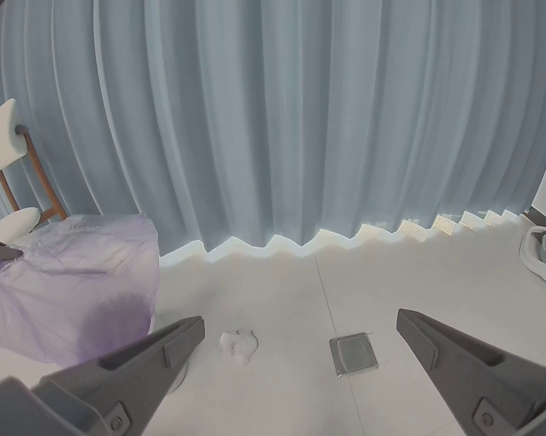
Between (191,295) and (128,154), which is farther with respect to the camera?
(191,295)

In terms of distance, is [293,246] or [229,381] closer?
[229,381]

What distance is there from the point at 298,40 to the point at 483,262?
3.569 ft

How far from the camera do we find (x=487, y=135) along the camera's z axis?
532mm

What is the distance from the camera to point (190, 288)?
75.1cm

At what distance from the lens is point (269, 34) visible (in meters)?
0.488

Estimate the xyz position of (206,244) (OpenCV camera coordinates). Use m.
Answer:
(-0.271, 0.105, 0.842)

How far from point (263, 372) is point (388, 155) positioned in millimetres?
787

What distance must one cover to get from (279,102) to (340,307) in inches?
26.33

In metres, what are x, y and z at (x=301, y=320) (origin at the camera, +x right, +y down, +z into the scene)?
(0.082, 0.315, 0.606)

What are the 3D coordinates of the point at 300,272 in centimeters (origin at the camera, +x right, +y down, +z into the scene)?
(9.9, 20.2, 76.2)

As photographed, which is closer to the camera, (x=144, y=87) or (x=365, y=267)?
(x=144, y=87)

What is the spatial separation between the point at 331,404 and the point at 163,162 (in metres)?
0.893

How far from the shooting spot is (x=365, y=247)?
822mm

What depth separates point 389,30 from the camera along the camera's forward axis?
41.8cm

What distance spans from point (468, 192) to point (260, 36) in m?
1.020

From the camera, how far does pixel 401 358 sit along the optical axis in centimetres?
44.5

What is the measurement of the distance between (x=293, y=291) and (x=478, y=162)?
0.915 meters

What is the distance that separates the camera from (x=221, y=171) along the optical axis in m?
0.740

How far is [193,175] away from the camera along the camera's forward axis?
690mm

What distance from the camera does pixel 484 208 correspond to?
0.746 metres
